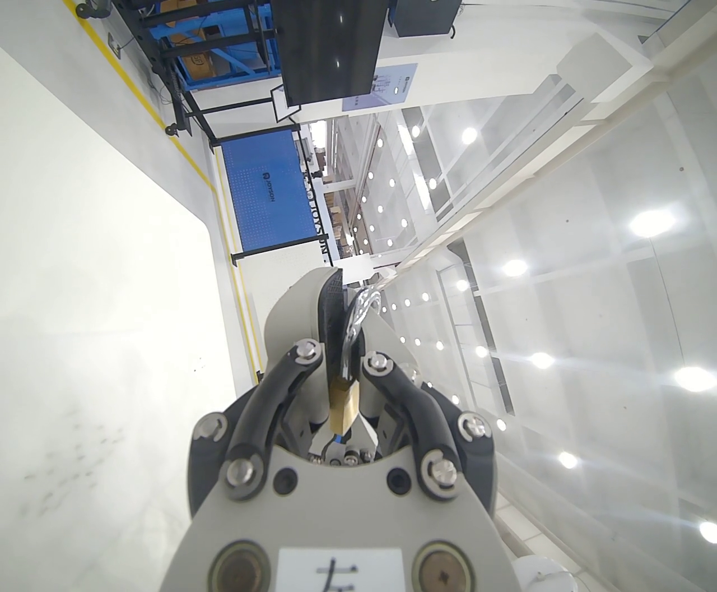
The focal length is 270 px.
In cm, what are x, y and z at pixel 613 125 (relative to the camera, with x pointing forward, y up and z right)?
(404.7, 284.6, 441.6)

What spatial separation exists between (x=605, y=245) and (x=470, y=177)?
3490mm

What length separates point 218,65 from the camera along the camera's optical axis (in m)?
2.384

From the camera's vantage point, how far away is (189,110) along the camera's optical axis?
252.0 cm

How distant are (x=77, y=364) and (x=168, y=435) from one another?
6.71 inches

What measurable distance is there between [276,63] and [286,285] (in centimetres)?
215.3

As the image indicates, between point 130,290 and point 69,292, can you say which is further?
point 130,290

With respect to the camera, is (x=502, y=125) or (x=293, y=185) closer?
(x=293, y=185)

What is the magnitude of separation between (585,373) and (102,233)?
325.15 inches

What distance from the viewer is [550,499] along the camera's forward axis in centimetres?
703.2

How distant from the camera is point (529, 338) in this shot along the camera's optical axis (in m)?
7.079

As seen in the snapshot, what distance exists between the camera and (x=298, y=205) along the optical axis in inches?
124.22

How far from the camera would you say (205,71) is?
233.3cm

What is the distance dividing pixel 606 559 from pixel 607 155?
9435mm

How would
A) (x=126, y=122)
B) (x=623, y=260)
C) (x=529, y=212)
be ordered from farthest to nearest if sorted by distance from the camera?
(x=529, y=212) > (x=623, y=260) > (x=126, y=122)

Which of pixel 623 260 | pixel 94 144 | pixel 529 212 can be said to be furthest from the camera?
pixel 529 212

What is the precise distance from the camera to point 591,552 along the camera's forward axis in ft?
19.850

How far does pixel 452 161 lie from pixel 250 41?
274.54 inches

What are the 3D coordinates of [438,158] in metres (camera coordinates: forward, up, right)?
(7.847, 4.062, 2.678)

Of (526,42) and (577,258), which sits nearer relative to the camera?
(526,42)

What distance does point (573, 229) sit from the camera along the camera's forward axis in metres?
5.639

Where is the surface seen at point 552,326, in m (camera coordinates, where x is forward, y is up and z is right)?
(6.476, -0.761, 5.063)

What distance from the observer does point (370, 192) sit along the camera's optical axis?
35.189 ft
